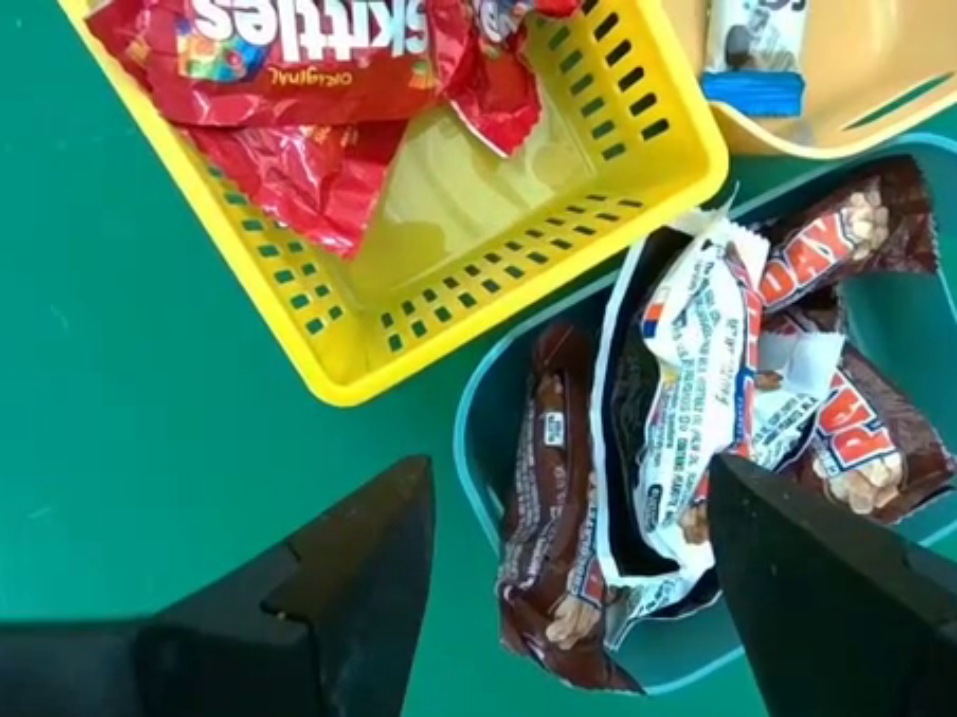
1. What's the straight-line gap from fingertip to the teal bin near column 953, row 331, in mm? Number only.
156
